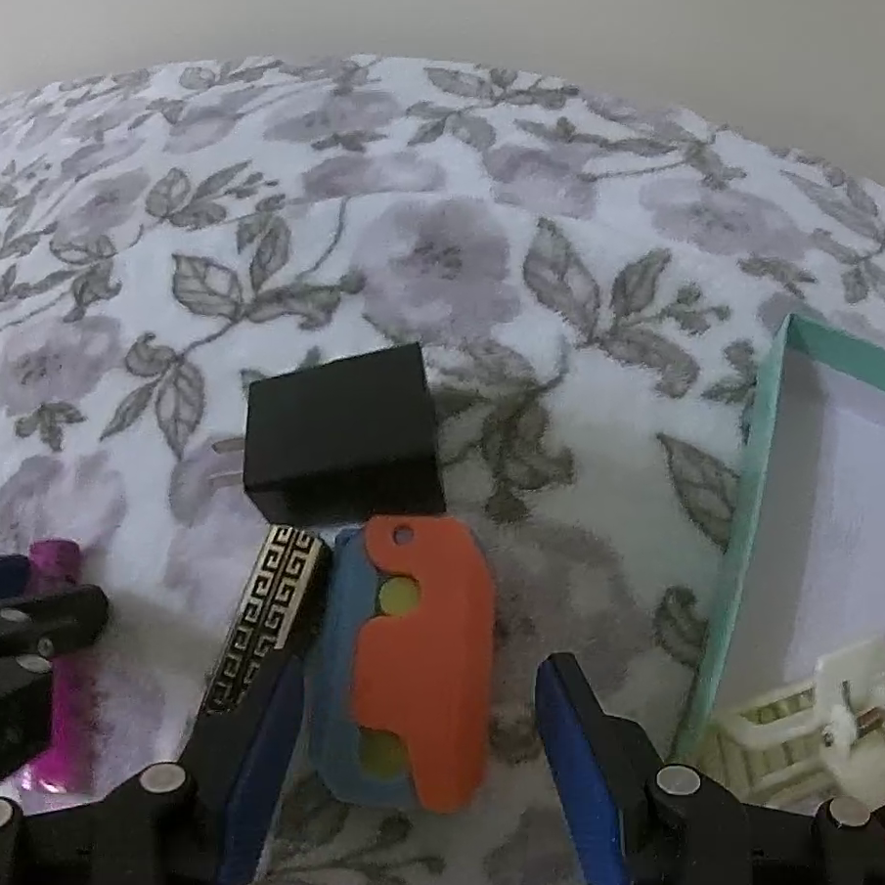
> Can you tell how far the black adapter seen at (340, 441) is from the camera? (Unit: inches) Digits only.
5.9
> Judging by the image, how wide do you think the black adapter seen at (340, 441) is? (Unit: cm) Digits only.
5.1
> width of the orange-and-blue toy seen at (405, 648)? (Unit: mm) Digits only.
42
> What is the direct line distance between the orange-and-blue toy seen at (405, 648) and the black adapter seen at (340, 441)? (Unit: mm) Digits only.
54
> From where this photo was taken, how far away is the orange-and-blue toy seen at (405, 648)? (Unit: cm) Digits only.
13.4
